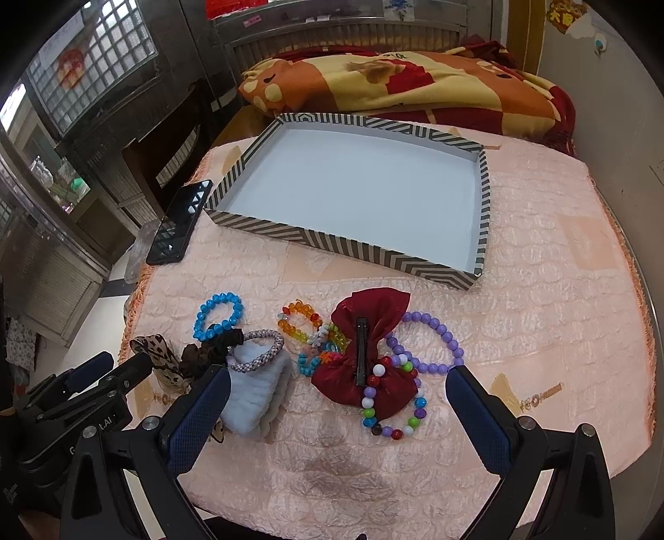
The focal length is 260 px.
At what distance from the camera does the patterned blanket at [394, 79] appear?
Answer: 30.5 centimeters
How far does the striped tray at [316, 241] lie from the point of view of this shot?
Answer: 25.9 centimeters
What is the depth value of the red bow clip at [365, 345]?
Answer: 19.3 centimeters
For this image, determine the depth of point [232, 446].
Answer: 19.3 centimeters
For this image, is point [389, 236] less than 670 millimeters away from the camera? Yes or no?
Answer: Yes
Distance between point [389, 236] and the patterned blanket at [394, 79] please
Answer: 29.8 centimeters
